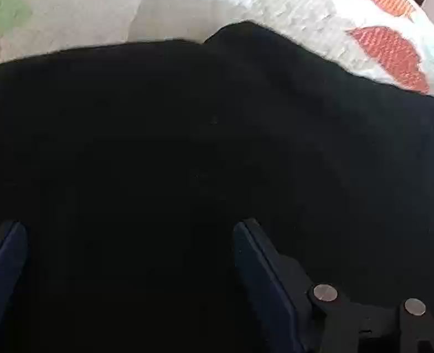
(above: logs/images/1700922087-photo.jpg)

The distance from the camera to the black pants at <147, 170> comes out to 12.8 centimeters.
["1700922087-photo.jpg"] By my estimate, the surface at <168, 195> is 12.6 centimeters from the camera.
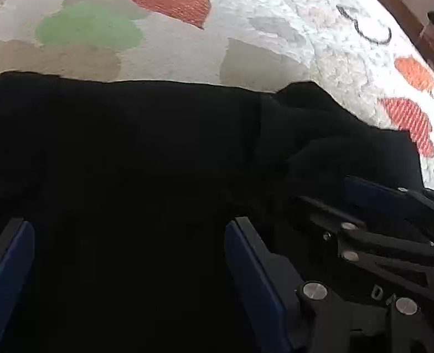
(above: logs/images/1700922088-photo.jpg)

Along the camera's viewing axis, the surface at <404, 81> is 39.5 centimeters out.
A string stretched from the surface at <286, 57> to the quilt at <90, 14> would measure 20.6 centimeters.
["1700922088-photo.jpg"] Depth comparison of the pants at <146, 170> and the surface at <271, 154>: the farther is the surface at <271, 154>.
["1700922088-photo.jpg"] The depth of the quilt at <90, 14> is 28.7 centimeters.
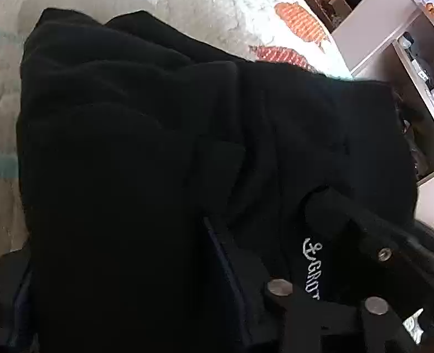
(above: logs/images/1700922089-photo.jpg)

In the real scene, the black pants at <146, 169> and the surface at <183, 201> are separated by 1.7 centimeters, point to point.
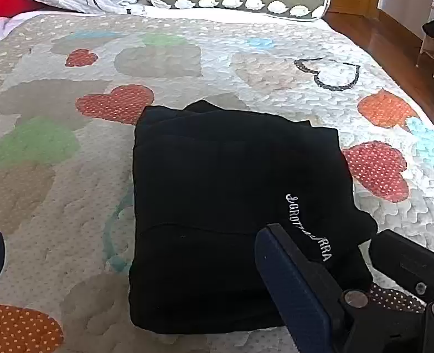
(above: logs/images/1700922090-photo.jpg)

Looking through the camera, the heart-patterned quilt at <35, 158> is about 29.9 centimeters away.
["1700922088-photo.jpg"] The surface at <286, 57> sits 34.0 centimeters from the camera.
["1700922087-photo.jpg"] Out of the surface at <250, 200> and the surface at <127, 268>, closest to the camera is the surface at <127, 268>.
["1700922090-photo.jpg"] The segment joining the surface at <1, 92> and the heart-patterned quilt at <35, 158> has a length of 16.3 centimeters.
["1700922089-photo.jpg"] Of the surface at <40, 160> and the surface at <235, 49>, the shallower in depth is the surface at <40, 160>.
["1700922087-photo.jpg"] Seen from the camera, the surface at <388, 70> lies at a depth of 26.1 centimeters.
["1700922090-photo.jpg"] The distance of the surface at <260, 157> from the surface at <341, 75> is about 30.3 centimeters.
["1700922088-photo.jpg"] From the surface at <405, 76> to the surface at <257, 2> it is 22.6 centimeters.
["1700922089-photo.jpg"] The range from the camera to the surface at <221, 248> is 10.1 centimeters.
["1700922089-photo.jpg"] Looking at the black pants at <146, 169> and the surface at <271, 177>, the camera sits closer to the black pants at <146, 169>.
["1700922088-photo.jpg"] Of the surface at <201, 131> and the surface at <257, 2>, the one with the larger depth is the surface at <257, 2>.
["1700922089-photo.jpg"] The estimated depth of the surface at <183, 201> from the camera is 11.2 centimeters.
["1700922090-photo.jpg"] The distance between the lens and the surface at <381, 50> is 219.2 centimeters.
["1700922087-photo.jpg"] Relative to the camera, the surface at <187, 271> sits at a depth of 11.5 centimeters.
